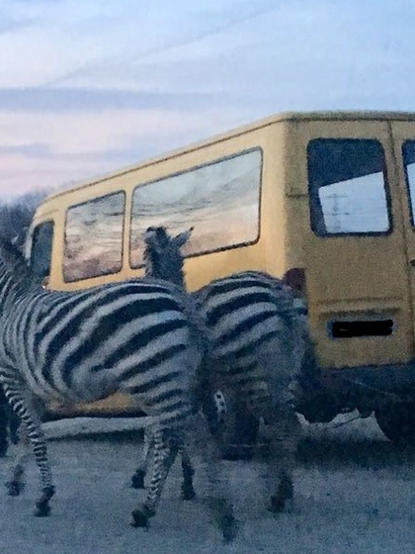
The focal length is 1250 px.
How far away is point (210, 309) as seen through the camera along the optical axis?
8.53m

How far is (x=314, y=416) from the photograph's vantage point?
10404mm

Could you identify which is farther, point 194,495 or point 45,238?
point 45,238

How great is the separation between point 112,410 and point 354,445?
2.41 m

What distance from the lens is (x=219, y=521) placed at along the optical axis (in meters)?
7.64

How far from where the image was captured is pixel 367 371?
31.7 feet

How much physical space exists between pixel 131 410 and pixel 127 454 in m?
1.19

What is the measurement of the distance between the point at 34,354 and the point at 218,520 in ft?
6.32

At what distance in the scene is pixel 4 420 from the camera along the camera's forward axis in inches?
470

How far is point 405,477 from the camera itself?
9.89 m

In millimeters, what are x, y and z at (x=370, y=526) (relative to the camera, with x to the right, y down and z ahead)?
(1010, 1553, 7787)

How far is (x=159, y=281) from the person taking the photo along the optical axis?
8.22 meters

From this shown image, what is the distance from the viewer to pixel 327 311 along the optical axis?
9661 millimetres

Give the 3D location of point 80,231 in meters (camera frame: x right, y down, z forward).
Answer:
(-1.33, -0.47, 13.02)

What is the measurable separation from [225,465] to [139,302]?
319cm

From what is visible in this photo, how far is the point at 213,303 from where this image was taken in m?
8.54

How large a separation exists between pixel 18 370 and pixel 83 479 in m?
1.71

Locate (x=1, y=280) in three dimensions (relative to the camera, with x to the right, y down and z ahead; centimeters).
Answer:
(-163, 3, 985)

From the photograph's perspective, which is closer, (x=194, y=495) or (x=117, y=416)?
(x=194, y=495)

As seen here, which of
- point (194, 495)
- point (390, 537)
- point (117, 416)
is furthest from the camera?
point (117, 416)

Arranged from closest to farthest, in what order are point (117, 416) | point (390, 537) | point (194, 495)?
point (390, 537) < point (194, 495) < point (117, 416)

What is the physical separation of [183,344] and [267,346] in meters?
0.80
